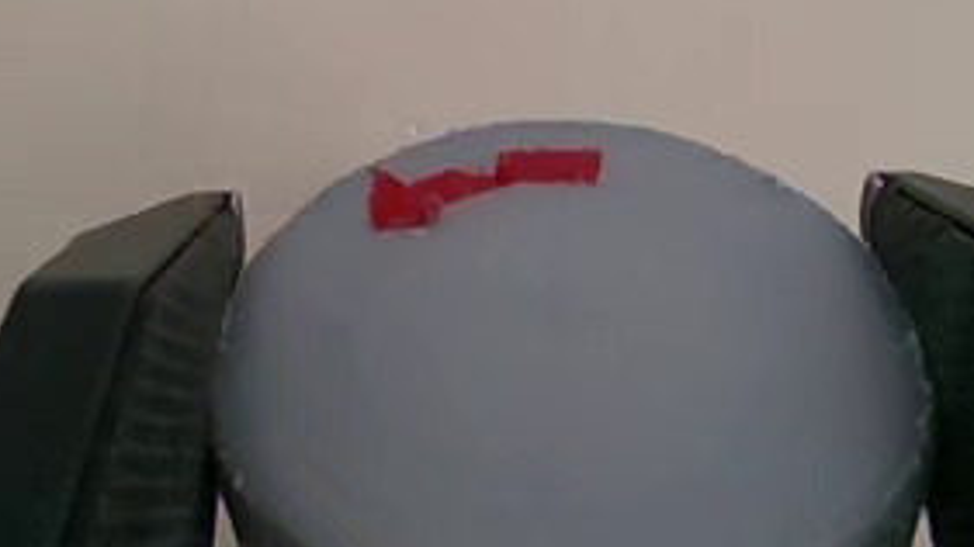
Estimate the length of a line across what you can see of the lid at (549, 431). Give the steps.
Physical size ≈ 4.3 cm
Edges: (216, 431), (930, 431)
Size in the image = 930 − 216 = 714 px
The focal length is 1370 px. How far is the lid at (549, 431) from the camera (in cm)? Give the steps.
Distance = focal length × physical size / size in the image = 1370 × 4.3 / 714 = 8.3 cm
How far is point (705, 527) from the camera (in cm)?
7.4
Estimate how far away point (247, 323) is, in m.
0.090
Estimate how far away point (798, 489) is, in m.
0.076
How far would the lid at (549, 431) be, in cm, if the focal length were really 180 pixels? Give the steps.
Distance = focal length × physical size / size in the image = 180 × 4.3 / 714 = 1.1 cm
